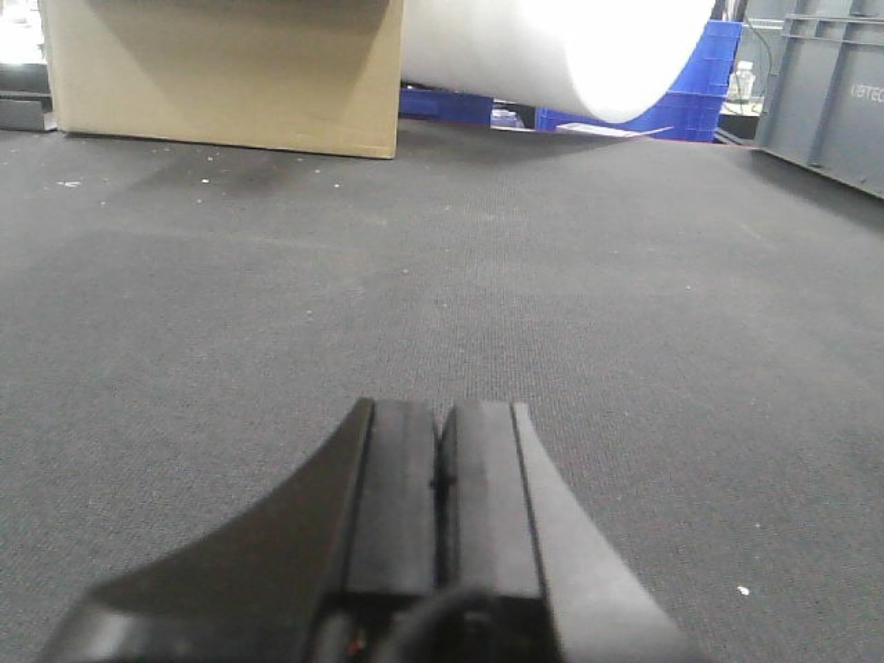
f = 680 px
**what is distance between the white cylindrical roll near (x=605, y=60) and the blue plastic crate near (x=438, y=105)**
34.4 centimetres

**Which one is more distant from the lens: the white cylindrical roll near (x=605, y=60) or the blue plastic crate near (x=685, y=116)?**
the blue plastic crate

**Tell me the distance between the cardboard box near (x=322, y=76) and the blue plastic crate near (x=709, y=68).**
94.3 centimetres

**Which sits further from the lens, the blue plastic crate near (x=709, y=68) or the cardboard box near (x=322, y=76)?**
the blue plastic crate

